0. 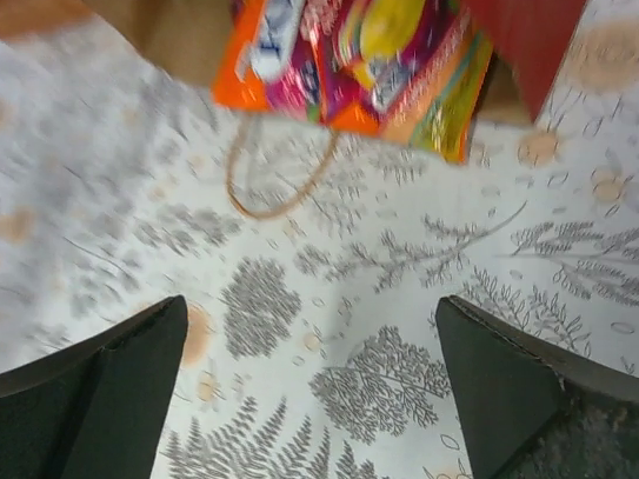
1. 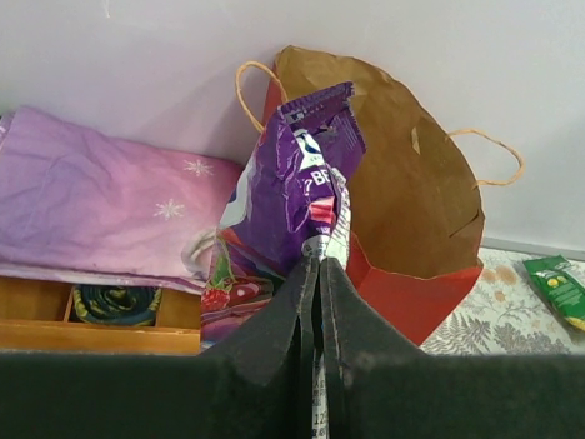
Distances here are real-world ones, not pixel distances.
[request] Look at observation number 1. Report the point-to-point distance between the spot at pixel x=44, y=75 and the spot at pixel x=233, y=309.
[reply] That's roughly 508 mm.
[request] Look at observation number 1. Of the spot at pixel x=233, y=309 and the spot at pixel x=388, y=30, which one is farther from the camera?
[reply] Looks like the spot at pixel x=388, y=30.
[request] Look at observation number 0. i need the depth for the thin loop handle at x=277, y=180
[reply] That's 305 mm.
